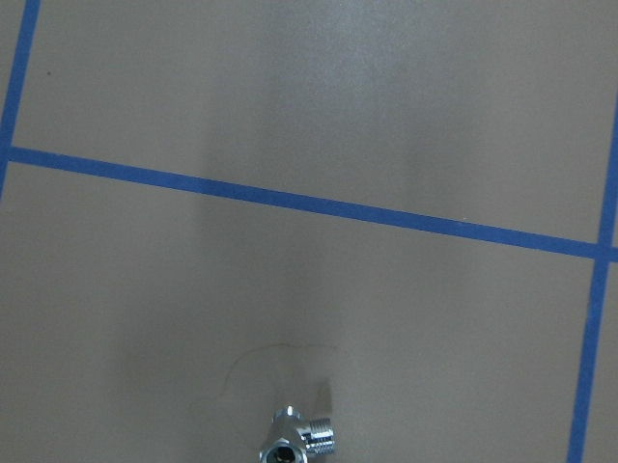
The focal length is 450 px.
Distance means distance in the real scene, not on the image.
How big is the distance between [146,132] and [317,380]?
19.9cm

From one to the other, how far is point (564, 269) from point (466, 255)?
0.214 feet

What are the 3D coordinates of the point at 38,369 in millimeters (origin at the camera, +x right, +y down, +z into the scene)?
(-176, 91, 291)

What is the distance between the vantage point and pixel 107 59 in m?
0.301

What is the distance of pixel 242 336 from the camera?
0.961 ft

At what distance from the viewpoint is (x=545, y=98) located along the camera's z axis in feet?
0.985

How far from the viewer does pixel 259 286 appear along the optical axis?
294 millimetres

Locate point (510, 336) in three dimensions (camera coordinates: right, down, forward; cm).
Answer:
(13.3, 6.9, 29.3)

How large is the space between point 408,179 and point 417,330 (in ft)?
0.326

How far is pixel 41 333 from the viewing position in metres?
0.292

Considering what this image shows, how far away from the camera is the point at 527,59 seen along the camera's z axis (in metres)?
0.301

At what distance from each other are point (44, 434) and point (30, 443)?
0.011m

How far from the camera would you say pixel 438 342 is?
293 mm

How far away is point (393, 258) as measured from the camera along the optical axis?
0.969 feet

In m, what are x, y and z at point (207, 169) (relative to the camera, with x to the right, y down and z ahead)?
(-0.067, -0.041, 0.298)

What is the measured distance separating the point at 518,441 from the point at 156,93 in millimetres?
330

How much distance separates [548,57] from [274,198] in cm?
20.8

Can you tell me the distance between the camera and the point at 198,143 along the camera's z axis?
0.299m
